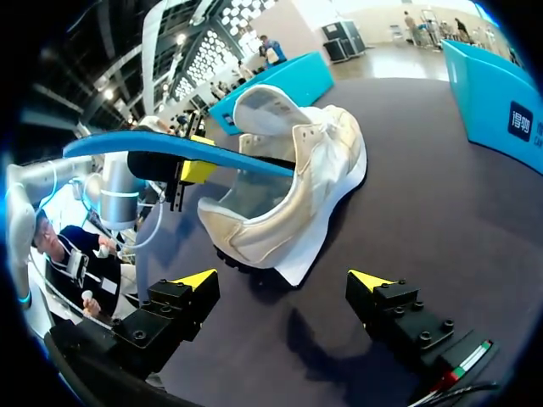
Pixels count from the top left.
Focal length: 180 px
Operator: Which is further into the scene, pixel x=197, y=218 or pixel x=329, y=59?
[a] pixel x=197, y=218 [b] pixel x=329, y=59
Robot: b
Operator: I want to know how far pixel x=394, y=170 is from the camera.
[a] 30.8 centimeters [b] 9.0 centimeters [c] 13.5 centimeters [d] 20.4 centimeters
Robot: d
Operator: Okay, pixel x=223, y=299 versus pixel x=306, y=130: which one's closer to the camera?
[a] pixel x=223, y=299 [b] pixel x=306, y=130
Robot: b
Operator: What distance separates pixel x=223, y=299 from pixel x=197, y=218?
[a] 23.3 centimeters [b] 14.4 centimeters [c] 8.9 centimeters
Robot: a
